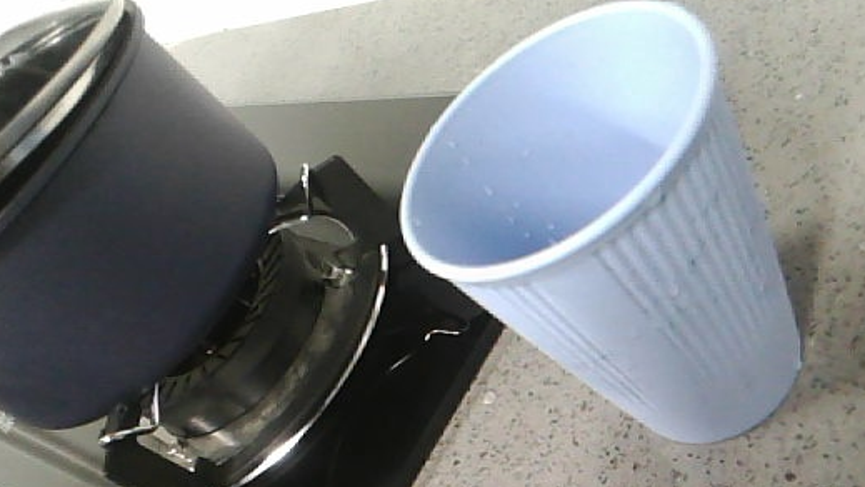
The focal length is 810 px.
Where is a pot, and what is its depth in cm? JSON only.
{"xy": [122, 194], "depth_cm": 28.1}
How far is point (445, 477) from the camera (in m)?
0.299
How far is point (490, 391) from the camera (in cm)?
31.2
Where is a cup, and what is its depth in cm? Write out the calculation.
Pixel: (577, 190)
Edges: (527, 38), (644, 423)
Span in the image = sqrt((644 - 527)^2 + (423 - 38)^2) = 402 px
Real span ≈ 11.0 cm
Distance from the camera = focal length * real span / span in the image = 810 * 11.0 / 402 = 22.2 cm
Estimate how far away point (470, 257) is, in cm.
20.5
